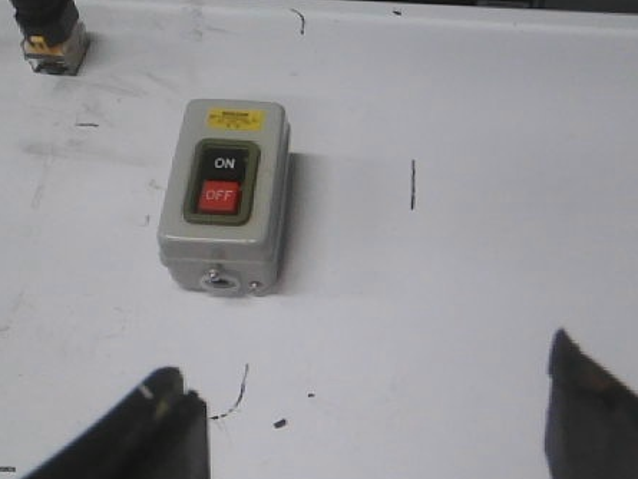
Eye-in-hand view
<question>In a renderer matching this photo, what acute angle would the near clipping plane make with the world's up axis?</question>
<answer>58°.</answer>
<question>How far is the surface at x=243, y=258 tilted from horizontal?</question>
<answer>85°.</answer>
